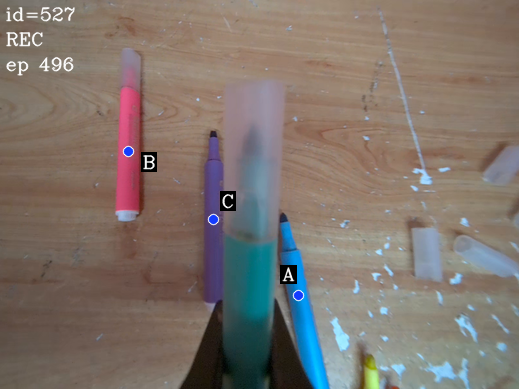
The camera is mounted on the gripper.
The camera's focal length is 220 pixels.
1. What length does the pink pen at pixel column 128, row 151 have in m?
Approximately 0.138 m.
